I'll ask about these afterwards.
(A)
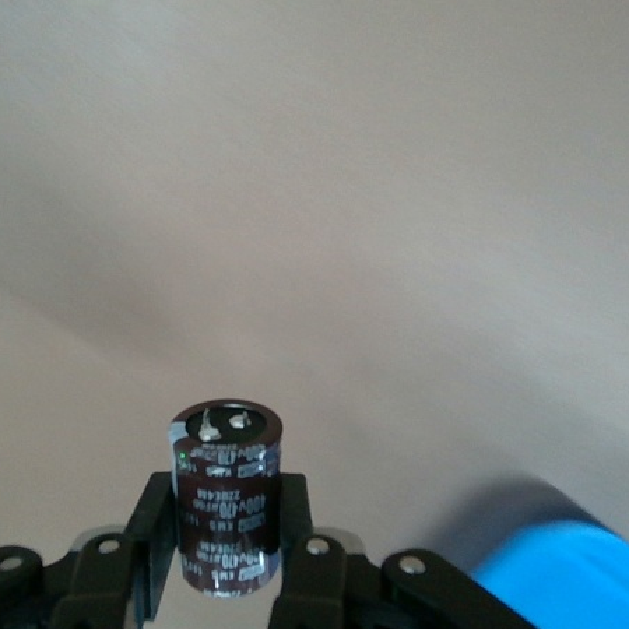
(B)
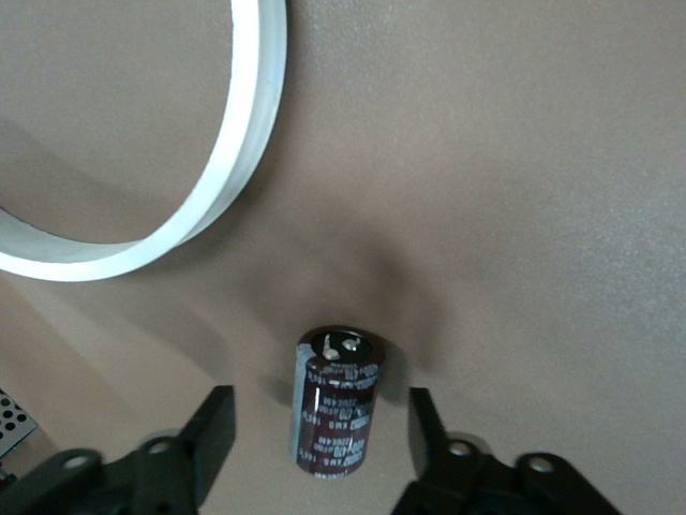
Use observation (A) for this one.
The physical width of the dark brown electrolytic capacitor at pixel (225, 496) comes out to 2.8 cm.
